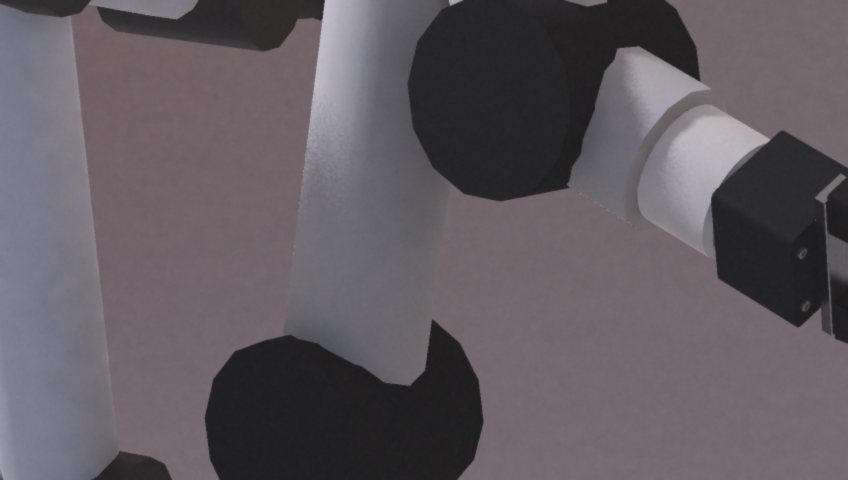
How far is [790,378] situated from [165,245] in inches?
22.27

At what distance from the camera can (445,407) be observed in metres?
1.738

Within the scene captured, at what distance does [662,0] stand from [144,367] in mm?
1010

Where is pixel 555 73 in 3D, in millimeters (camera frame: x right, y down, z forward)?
(55, -70, 1585)

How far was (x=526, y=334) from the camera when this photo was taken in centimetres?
276.9

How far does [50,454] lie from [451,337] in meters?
0.197

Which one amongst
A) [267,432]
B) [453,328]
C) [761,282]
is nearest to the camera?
[761,282]

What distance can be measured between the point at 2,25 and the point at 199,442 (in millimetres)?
789

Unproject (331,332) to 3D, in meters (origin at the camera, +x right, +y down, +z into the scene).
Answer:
(-0.042, 0.042, 1.705)

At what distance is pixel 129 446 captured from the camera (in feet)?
7.893

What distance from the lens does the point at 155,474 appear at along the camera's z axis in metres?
1.810

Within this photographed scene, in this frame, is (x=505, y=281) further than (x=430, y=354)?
Yes

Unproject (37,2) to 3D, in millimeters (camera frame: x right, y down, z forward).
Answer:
(-170, -104, 1649)

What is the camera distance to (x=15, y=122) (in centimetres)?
169.2

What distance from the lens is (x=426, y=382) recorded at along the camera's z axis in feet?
5.683

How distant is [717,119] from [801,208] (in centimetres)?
6.5

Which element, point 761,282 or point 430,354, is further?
point 430,354

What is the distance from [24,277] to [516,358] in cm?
100.2

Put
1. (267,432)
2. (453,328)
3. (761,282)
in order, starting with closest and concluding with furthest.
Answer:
(761,282) → (267,432) → (453,328)

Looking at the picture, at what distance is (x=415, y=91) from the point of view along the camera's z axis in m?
1.635

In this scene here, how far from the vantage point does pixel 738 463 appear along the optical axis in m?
2.454

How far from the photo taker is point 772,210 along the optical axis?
154.8 cm
